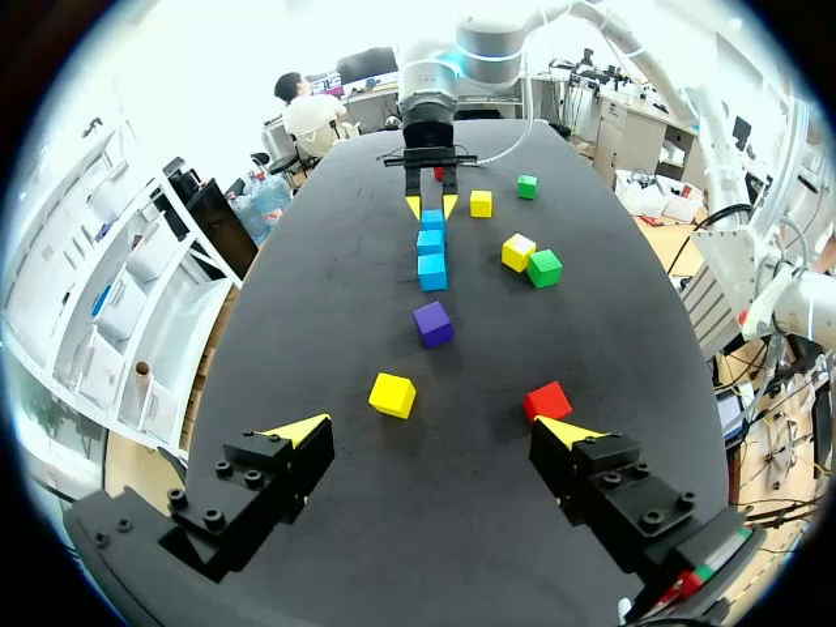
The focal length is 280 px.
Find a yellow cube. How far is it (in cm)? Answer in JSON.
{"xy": [393, 392], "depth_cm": 23.1}
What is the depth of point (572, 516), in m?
0.062
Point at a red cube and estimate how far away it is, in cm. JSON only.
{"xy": [546, 401], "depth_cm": 20.8}
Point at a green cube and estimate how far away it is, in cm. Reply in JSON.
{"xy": [544, 268], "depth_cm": 28.5}
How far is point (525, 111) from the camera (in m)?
2.054
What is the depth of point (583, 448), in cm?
6.6
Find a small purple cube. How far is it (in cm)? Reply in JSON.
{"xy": [434, 323], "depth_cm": 26.5}
